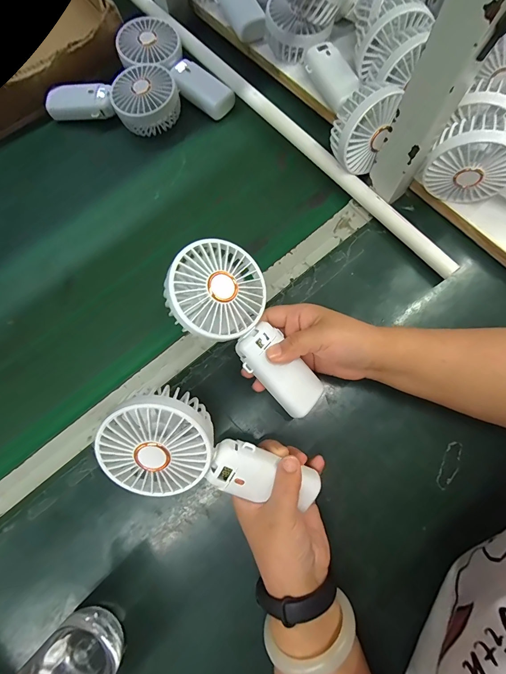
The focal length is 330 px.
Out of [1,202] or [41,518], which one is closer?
[41,518]

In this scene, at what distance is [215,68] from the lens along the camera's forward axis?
46.4cm

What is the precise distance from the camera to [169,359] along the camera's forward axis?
377 millimetres

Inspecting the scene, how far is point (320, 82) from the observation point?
0.417m

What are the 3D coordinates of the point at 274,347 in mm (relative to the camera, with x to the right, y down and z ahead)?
(19, 9, 297)

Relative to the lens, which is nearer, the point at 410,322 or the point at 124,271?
the point at 410,322

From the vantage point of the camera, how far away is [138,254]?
0.436 m

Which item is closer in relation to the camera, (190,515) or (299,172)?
(190,515)

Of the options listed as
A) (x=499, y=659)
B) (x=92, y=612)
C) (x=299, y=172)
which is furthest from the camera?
(x=299, y=172)

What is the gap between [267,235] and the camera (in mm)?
429

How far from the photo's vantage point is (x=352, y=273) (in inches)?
15.48

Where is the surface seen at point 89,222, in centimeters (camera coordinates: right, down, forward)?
(-21.9, -15.4, 44.2)

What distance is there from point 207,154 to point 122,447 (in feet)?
1.265

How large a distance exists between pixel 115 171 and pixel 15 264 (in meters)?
0.182

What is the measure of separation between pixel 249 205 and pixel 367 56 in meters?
0.214

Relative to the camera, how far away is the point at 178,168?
44.6 centimetres

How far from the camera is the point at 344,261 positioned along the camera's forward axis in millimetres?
394

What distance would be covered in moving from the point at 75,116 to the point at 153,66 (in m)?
0.127

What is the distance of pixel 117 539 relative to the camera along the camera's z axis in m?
0.325

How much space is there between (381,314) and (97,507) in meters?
0.365

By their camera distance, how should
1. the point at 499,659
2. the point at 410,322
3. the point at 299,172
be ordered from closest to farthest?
1. the point at 499,659
2. the point at 410,322
3. the point at 299,172

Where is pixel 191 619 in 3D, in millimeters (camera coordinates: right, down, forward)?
(-59, 270, 317)

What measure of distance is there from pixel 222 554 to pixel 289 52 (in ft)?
1.983
